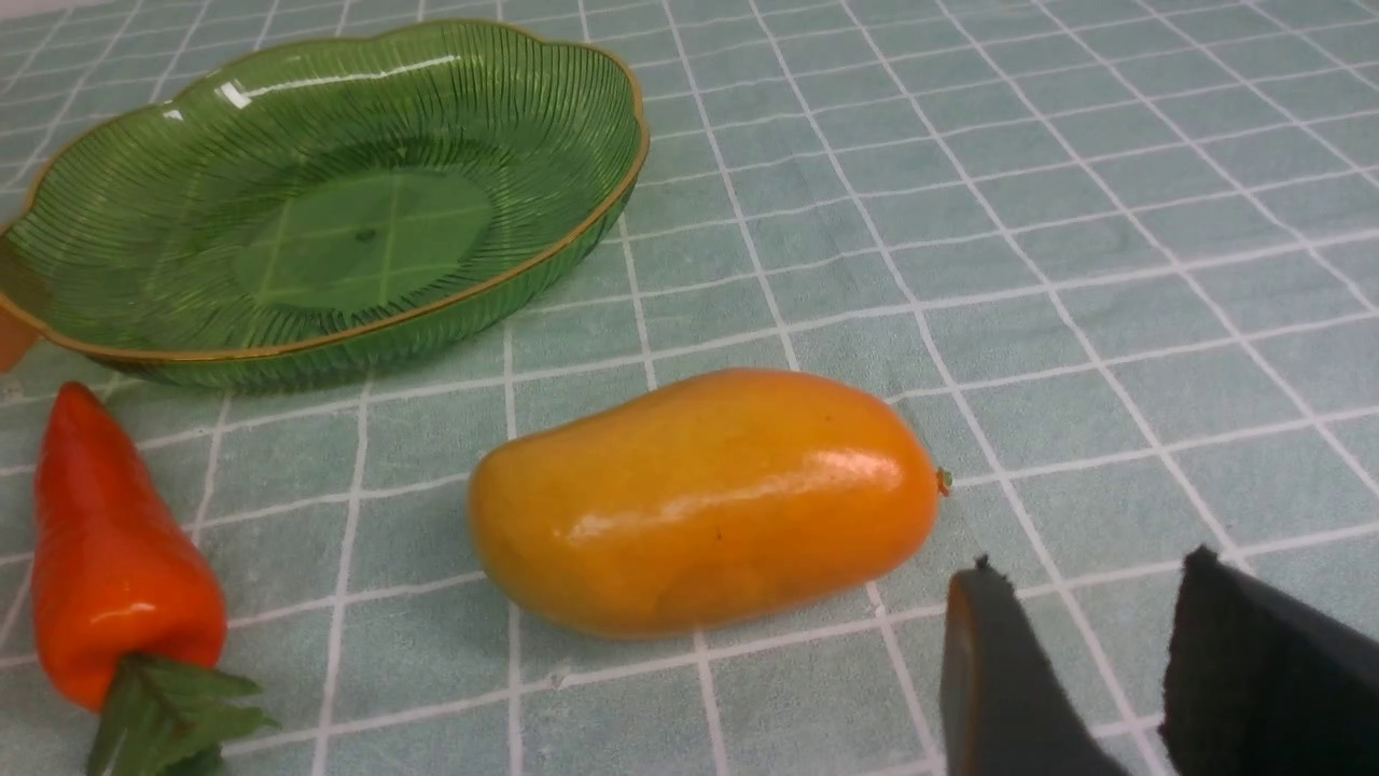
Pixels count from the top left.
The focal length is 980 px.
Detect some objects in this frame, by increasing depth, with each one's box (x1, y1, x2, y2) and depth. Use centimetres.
1. orange object: [469, 369, 948, 638]; 22.6 cm
2. orange object: [31, 383, 227, 712]; 23.4 cm
3. orange object: [0, 308, 39, 373]; 37.4 cm
4. green glass bowl: [0, 19, 650, 390]; 43.3 cm

